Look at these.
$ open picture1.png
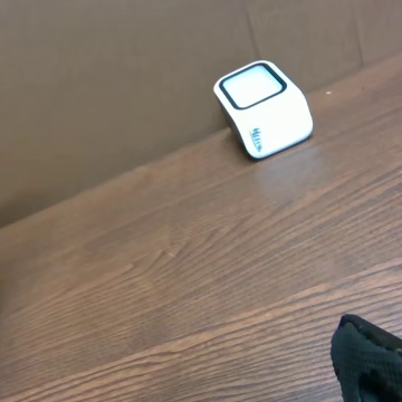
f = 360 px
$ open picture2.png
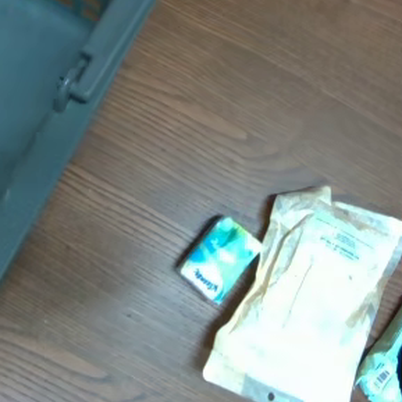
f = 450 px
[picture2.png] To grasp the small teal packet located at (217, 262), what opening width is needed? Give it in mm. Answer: 74
